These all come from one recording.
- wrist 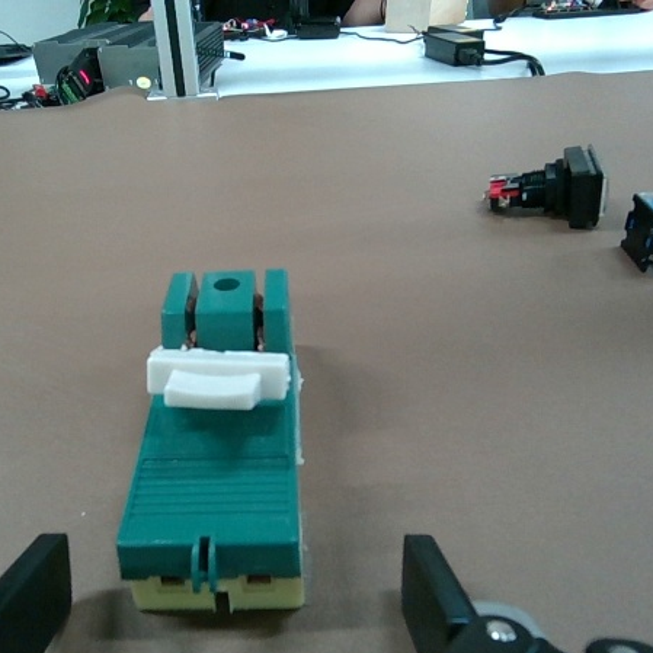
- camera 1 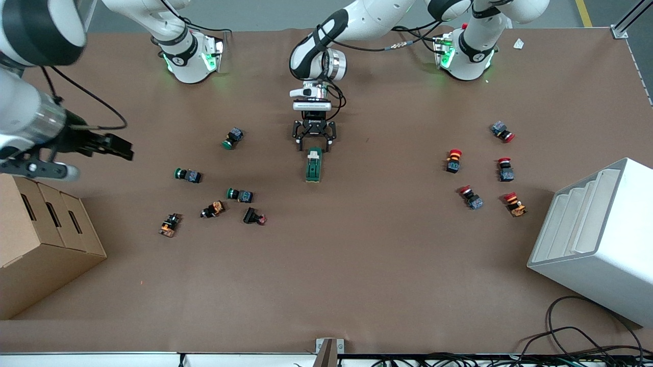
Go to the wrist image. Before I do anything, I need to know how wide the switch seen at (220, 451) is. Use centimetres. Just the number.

4

